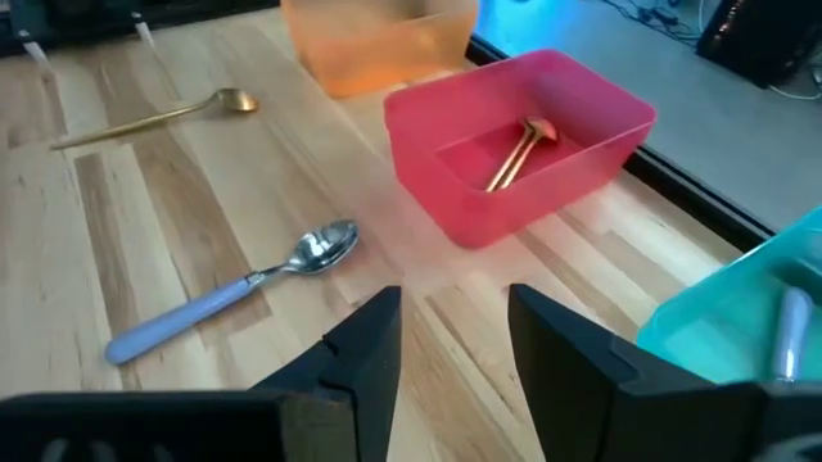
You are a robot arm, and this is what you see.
> From the camera's view, a person staring at the silver spoon @ (x=326, y=244) hears 'look at the purple handle @ (x=158, y=329)'. Which way do they turn, left or right?
Left.
> With 12 o'clock as straight ahead, which is closer to the direction of the purple handle @ (x=158, y=329) for a viewer at the camera looking where it looks: 9 o'clock or 3 o'clock?
9 o'clock.
